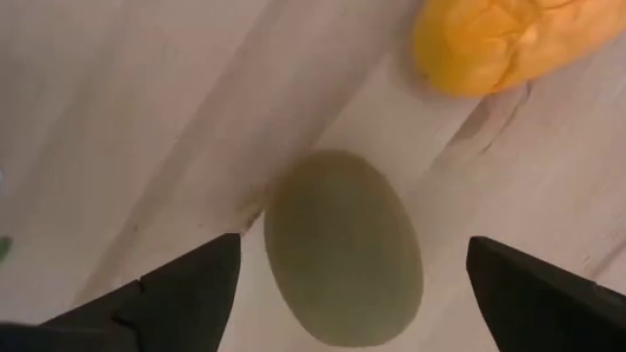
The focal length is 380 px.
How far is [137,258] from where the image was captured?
0.168 metres

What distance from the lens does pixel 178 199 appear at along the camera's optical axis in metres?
0.164

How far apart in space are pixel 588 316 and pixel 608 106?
0.418 feet

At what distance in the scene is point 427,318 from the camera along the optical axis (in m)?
0.168

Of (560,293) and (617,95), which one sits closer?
(560,293)

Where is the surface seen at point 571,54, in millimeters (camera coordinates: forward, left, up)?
(114, -79, 37)

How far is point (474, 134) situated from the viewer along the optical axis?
0.510 feet

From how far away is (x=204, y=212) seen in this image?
0.539 feet

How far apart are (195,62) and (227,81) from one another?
0.015 metres

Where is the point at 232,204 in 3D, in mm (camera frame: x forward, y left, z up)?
(163, 34, -12)

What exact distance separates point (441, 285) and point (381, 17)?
0.116 metres

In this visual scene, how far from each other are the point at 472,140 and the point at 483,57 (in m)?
0.050

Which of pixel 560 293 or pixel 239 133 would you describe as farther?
pixel 239 133

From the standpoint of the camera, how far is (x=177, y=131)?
0.160 meters

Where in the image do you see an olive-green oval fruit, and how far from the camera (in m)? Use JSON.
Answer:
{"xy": [343, 248], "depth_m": 0.123}

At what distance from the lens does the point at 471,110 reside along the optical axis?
15.4cm

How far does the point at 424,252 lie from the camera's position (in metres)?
0.164
